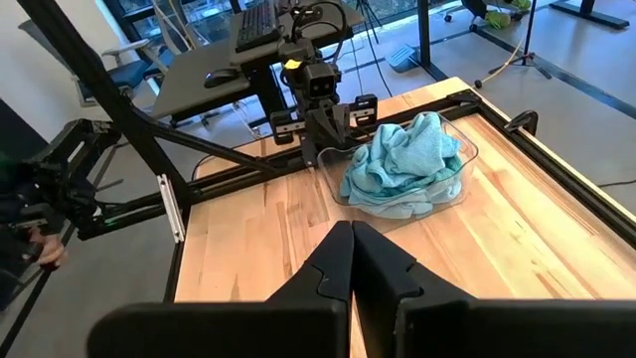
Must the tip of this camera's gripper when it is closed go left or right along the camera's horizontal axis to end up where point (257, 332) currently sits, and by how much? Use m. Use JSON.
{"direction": "left", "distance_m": 0.018}

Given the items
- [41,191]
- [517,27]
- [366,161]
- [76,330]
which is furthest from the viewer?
[517,27]

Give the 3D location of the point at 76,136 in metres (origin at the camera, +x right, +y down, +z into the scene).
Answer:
(-0.619, -0.104, 0.795)

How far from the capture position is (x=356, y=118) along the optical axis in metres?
0.567

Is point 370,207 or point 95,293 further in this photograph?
point 95,293

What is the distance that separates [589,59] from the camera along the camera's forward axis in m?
2.307

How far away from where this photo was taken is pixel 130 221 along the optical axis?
0.789 m

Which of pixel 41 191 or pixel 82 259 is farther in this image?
pixel 82 259

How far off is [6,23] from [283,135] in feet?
10.746

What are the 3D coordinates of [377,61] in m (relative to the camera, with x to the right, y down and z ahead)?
(0.500, -1.110, 3.043)

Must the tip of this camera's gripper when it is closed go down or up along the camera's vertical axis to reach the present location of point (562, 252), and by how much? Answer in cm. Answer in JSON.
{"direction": "down", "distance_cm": 9.2}

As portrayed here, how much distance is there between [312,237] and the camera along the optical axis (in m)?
0.619

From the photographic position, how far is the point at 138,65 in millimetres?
2913

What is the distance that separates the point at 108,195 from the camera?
8.312 feet

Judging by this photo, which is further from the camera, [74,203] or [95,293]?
[95,293]

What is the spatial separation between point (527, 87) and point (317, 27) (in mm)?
1869

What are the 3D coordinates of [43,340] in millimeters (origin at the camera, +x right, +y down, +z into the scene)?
(-1437, 828, 1632)

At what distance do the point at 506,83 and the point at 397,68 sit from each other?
89.8 cm

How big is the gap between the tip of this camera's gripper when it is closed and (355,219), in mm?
522

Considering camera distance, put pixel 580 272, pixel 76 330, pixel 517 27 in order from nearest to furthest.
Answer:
pixel 580 272, pixel 76 330, pixel 517 27

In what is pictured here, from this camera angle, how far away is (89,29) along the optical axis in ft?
9.680

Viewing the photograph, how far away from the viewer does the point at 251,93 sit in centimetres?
112.7

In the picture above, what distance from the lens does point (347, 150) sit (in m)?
0.758

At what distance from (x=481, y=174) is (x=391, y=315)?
0.636 meters

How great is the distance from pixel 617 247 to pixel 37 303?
2560 millimetres

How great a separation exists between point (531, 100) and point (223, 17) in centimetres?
284.1

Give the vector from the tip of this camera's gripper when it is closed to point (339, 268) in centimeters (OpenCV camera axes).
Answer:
(-0.7, 0.1, -3.7)
